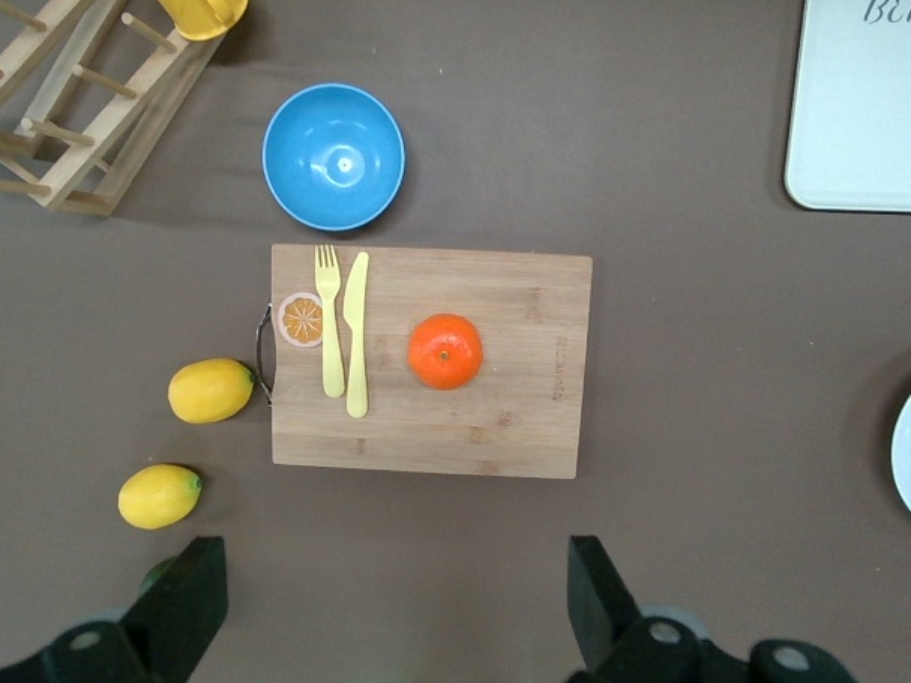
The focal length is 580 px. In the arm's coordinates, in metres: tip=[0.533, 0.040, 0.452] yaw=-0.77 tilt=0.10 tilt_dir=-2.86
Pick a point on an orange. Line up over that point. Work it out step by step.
Orange: at (446, 353)
Where the gripper would land: (445, 318)
Offset right in the picture ≈ 0.001 m
Offset up in the picture ≈ -0.028 m
Picture right, in the arm's axes = (cos(yaw), sin(yaw)) = (cos(-0.77), sin(-0.77)) = (0.718, -0.696)
Picture up, in the arm's axes = (-sin(yaw), cos(yaw)) = (0.696, 0.718)
Move = offset right × picture right + offset up × picture up = 0.001 × (0.718, -0.696) + (-0.028) × (0.696, 0.718) = (-0.019, -0.021) m
Target = tip + move = (0.533, 0.040) + (-0.019, -0.021) = (0.514, 0.019) m
Length of the move = √((-0.019)² + (-0.021)²) = 0.028 m
Lined up to begin with (within 0.02 m)? 0.028 ≥ 0.02, so no
